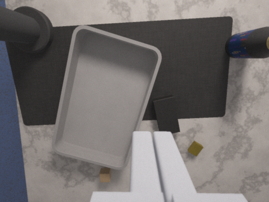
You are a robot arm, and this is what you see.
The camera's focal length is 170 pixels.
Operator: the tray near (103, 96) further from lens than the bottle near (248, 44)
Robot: yes
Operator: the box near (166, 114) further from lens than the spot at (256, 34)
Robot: yes
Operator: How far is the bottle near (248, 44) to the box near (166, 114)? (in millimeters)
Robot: 202 mm
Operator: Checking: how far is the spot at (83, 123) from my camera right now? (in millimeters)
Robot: 418 mm
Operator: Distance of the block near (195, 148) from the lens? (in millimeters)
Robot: 420 mm
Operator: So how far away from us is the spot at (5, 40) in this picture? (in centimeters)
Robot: 28.3 cm
